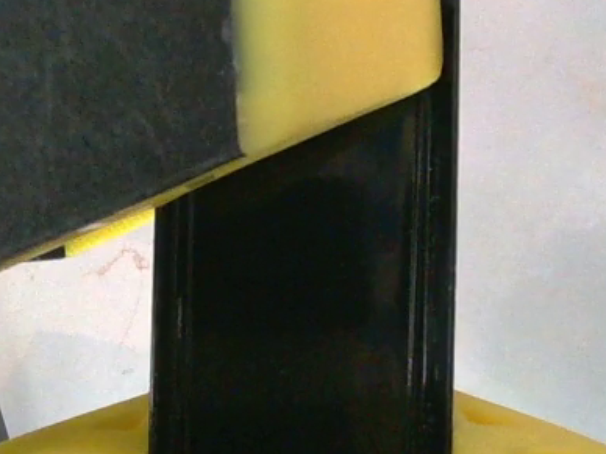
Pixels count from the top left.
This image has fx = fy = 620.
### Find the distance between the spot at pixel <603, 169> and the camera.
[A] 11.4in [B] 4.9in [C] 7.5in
[C]

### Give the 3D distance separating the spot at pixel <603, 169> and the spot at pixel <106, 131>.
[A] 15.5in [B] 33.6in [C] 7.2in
[C]

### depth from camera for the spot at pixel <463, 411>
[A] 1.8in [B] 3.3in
[B]

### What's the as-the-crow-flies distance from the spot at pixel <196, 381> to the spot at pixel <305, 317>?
0.6in

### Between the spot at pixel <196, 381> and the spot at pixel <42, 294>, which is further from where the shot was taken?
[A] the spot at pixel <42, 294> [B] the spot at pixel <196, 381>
[A]

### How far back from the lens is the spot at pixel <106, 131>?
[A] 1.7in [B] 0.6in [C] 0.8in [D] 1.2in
[A]

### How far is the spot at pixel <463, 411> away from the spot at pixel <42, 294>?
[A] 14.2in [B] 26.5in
[A]

